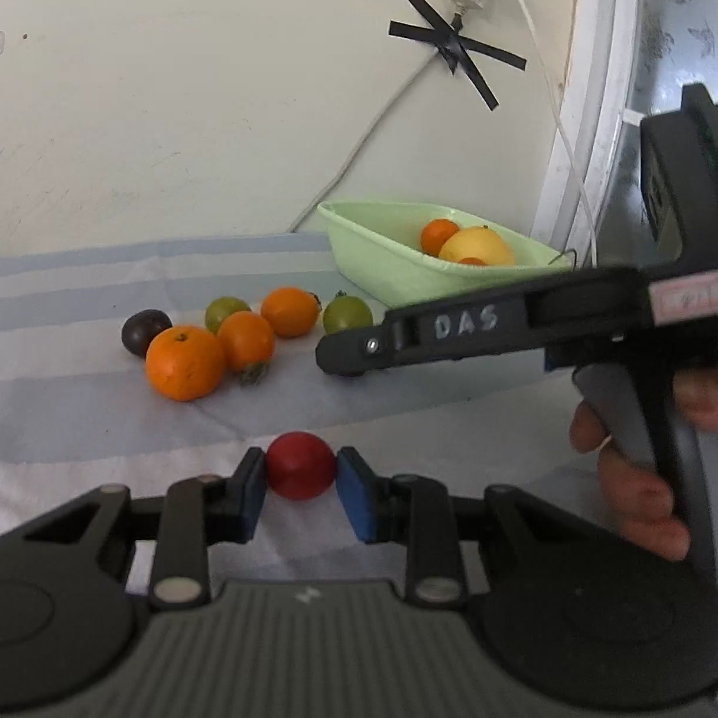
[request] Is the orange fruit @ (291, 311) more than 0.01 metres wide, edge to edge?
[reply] yes
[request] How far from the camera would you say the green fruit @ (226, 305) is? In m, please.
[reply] about 0.239 metres
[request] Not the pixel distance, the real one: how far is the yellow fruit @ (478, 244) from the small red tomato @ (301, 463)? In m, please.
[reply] about 0.233 metres
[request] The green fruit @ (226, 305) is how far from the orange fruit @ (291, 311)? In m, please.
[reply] about 0.037 metres
